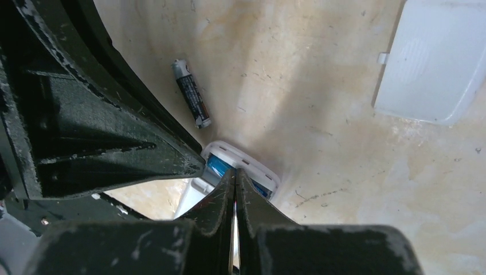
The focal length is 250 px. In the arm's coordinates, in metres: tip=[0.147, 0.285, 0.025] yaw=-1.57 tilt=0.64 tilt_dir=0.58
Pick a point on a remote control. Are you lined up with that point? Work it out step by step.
Remote control: pixel (244, 159)
Where the gripper would land if lowered straight down: (244, 164)
Offset right in the image ~ 0.002 m
Offset up in the image ~ 0.007 m
Image right, in the arm's axes = (cos(yaw), sin(yaw)) = (cos(-1.57), sin(-1.57)) = (0.001, -1.000)
Image up, in the arm's axes = (-sin(yaw), cos(yaw)) = (1.000, 0.001)
Move = offset right * image right + offset up * image up = 0.002 * (0.001, -1.000) + 0.007 * (1.000, 0.001) = (0.007, -0.002) m
Goal = tip + move = (0.147, 0.285) + (0.007, -0.002) = (0.154, 0.283) m
Distance to move = sqrt(0.007**2 + (-0.002)**2) = 0.007 m
Lined up (within 0.02 m)? 0.007 < 0.02, so yes
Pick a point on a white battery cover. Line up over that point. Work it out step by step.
White battery cover: pixel (435, 63)
Where the gripper would land if lowered straight down: (244, 164)
Offset right in the image ~ 0.088 m
Offset up in the image ~ 0.066 m
Image right, in the arm's axes = (cos(yaw), sin(yaw)) = (cos(-1.57), sin(-1.57)) = (0.001, -1.000)
Image up, in the arm's axes = (-sin(yaw), cos(yaw)) = (1.000, 0.001)
Move = offset right * image right + offset up * image up = 0.088 * (0.001, -1.000) + 0.066 * (1.000, 0.001) = (0.066, -0.088) m
Goal = tip + move = (0.147, 0.285) + (0.066, -0.088) = (0.213, 0.197) m
Distance to move = sqrt(0.066**2 + (-0.088)**2) = 0.110 m
Lined up before the move (within 0.02 m)? 0.110 >= 0.02, so no
